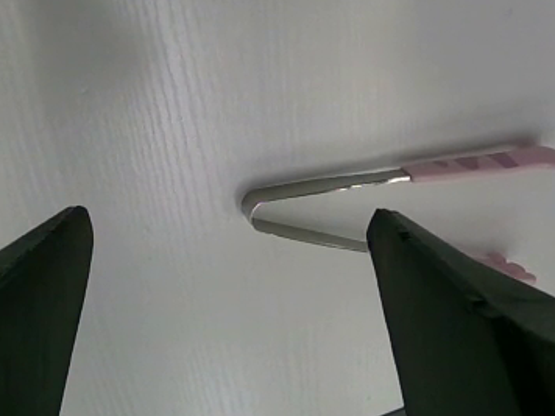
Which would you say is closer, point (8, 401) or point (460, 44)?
point (8, 401)

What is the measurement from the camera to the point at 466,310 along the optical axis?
0.307 feet

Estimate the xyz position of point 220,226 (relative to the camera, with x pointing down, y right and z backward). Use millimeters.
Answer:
(8, -27, -290)

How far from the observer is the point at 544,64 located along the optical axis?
0.327 metres

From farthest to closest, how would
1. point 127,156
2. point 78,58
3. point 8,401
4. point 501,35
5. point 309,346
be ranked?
1. point 309,346
2. point 501,35
3. point 127,156
4. point 78,58
5. point 8,401

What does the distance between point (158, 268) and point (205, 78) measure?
0.092m

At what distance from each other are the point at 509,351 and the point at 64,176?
0.212 m

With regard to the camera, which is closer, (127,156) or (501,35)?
(127,156)

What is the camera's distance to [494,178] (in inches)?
13.57

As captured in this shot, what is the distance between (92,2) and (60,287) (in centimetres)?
14.8

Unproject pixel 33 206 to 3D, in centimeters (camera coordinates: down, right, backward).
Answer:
(-0.1, -10.3, -25.2)

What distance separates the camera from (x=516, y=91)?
327 millimetres

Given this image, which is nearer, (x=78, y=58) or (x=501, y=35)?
(x=78, y=58)

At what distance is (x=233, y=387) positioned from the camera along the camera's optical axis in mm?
332

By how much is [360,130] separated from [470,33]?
2.91 inches

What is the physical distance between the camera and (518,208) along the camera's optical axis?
1.182ft

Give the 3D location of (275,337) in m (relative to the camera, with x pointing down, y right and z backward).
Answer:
(0.068, -0.002, -0.329)

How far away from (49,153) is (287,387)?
186 mm

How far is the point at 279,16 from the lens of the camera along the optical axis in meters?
0.261

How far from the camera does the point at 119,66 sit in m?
0.243

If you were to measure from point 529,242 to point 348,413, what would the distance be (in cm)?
14.8

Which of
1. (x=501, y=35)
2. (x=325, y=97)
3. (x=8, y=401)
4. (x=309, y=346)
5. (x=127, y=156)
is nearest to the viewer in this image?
(x=8, y=401)

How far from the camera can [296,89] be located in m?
0.278
